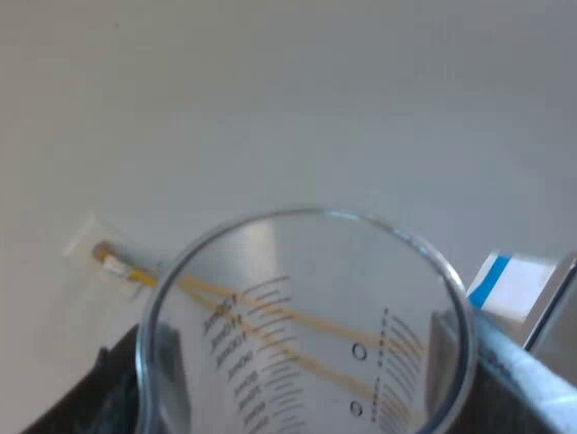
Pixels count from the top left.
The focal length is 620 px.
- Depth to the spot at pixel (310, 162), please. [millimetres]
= 832
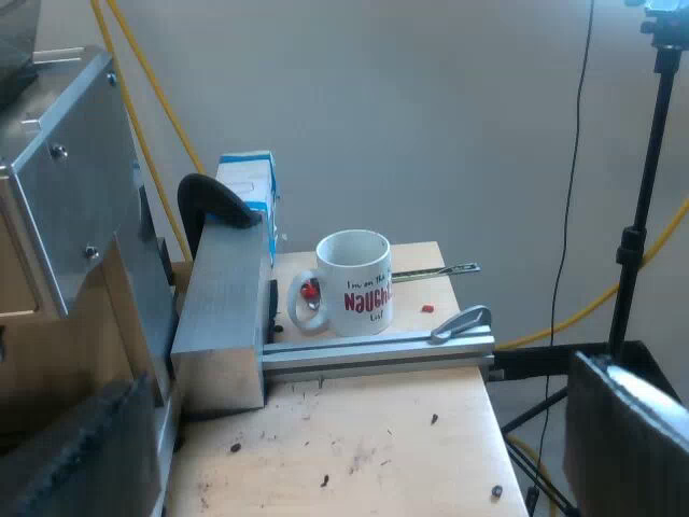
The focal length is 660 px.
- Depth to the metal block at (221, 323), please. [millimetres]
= 638
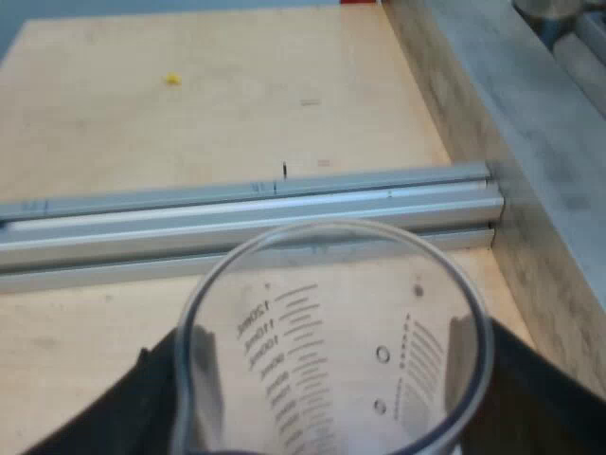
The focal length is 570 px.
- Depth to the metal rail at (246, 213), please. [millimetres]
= 245
